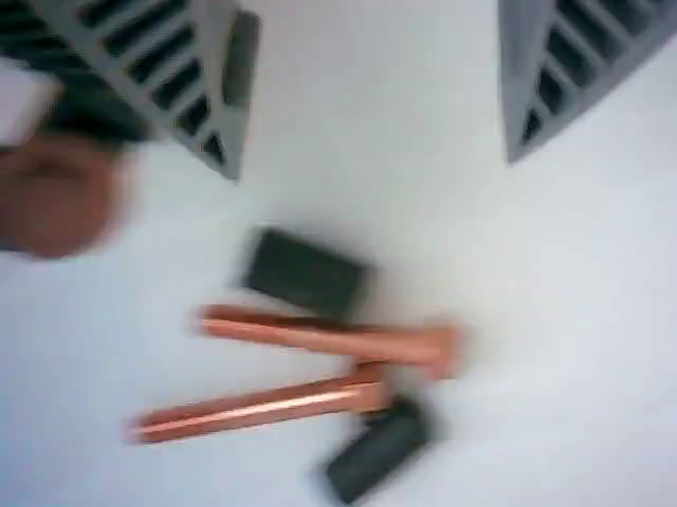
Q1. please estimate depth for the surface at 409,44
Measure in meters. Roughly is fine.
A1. 0.33 m.

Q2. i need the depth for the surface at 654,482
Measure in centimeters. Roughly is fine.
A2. 24 cm.

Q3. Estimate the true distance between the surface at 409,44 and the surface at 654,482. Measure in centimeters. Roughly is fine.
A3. 30 cm.

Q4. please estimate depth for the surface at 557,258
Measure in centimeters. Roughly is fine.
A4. 28 cm.

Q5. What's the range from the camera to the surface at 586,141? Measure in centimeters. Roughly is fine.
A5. 30 cm.

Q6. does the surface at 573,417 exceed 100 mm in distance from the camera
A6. Yes.

